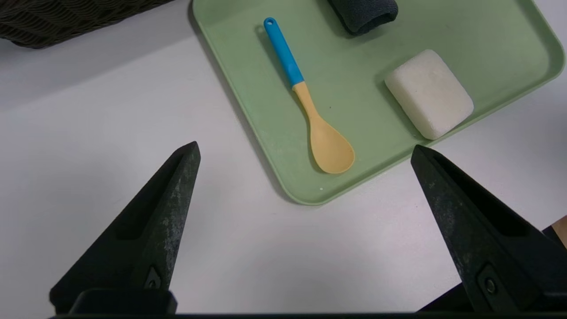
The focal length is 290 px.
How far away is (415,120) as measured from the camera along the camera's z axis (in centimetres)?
30.5

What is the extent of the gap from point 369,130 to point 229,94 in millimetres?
156

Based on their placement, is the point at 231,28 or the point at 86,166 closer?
the point at 86,166

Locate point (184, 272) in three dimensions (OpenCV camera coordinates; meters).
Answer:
(-0.094, 0.106, 0.271)

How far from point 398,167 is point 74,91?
1.139ft

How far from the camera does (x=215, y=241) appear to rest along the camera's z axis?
0.279 meters

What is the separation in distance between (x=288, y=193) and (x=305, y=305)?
111 mm

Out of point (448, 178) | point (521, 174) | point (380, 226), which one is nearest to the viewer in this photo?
point (448, 178)

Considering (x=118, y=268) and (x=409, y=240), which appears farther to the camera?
(x=409, y=240)

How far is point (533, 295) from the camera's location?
63 mm

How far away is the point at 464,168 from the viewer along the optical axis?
316 mm

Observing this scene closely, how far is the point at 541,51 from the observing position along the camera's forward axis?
13.70 inches

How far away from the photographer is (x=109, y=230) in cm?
7.5

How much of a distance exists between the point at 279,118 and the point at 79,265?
0.251m

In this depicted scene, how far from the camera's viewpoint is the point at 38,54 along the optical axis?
0.291 m

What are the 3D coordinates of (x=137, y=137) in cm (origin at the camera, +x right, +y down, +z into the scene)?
(-14.7, -2.4, 28.7)

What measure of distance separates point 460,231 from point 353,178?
21.2 cm

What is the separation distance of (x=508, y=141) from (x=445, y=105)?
0.103 m

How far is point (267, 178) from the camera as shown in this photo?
29.3cm

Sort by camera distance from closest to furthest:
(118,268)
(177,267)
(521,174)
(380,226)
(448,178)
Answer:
(118,268), (448,178), (177,267), (380,226), (521,174)

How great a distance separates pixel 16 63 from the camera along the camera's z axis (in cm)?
28.7

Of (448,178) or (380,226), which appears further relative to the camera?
(380,226)

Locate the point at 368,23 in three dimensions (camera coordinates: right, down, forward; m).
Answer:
(0.094, -0.150, 0.310)
